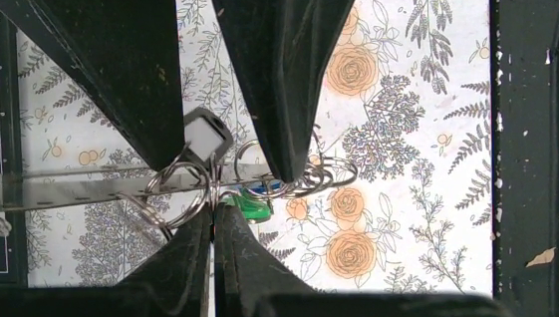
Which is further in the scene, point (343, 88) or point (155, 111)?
point (343, 88)

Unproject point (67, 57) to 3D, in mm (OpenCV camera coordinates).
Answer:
(-50, -24, 95)

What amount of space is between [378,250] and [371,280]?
2.5 centimetres

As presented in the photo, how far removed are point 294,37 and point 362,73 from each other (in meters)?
0.264

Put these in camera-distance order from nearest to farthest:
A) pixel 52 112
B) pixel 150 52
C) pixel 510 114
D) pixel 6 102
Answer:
1. pixel 150 52
2. pixel 6 102
3. pixel 52 112
4. pixel 510 114

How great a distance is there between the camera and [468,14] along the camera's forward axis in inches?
13.75

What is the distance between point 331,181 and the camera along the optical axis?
348mm

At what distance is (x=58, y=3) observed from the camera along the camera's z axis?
3.45 inches

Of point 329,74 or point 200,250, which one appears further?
point 329,74

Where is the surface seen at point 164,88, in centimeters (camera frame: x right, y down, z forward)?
(-3.4, -2.1, 12.5)

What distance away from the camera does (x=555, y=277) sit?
370mm

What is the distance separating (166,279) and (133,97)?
2.14 inches

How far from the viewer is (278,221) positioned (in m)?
0.348

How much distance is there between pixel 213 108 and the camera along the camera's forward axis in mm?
337

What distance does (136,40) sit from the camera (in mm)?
111

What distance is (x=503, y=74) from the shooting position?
355 mm

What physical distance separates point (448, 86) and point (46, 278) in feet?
1.185

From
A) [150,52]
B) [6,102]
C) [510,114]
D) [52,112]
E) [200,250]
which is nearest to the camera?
[200,250]

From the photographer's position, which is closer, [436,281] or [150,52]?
[150,52]

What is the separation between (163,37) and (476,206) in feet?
1.029

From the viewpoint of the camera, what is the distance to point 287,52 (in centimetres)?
9.0

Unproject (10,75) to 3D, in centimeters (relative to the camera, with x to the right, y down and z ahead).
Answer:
(-20.3, -6.3, 30.0)

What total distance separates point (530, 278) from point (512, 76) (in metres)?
0.162
